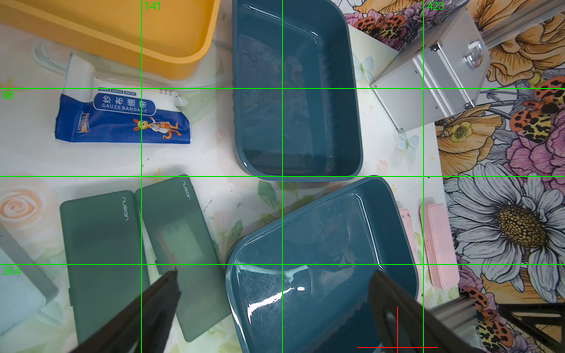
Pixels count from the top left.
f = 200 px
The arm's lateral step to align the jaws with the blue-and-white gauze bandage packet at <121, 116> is 196 mm to the left.
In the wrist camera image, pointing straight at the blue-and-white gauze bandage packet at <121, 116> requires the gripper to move up.
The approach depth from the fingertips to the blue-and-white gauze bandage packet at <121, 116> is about 193 mm.
